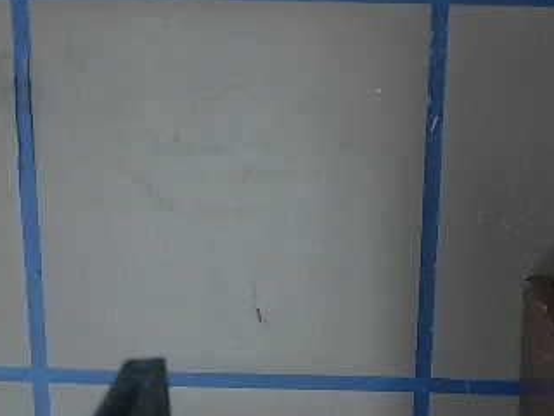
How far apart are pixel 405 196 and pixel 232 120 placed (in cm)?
11.1

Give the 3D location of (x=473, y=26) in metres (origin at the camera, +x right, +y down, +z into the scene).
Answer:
(0.111, -0.102, 0.446)

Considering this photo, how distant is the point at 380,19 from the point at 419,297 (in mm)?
168

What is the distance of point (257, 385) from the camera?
0.52 metres

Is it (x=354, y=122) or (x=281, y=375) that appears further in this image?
(x=281, y=375)

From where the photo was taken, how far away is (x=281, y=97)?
1.535 feet

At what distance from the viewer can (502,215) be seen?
1.546ft

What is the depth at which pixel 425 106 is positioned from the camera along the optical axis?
1.510 feet

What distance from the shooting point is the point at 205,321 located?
50.8 cm

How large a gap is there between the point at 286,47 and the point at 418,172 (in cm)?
10.5

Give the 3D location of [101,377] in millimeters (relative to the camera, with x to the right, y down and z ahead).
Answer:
(-109, 105, 524)

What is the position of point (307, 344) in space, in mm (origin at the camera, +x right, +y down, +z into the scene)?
(19, 84, 504)

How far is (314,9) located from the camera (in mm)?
453

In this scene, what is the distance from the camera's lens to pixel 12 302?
517mm

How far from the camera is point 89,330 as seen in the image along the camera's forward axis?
20.35 inches

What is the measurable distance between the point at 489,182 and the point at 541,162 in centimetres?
3.2

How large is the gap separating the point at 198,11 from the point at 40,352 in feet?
0.77

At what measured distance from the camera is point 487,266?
0.48m

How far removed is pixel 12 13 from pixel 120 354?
0.21 m

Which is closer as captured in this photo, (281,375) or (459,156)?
(459,156)

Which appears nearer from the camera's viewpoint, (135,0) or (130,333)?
(135,0)
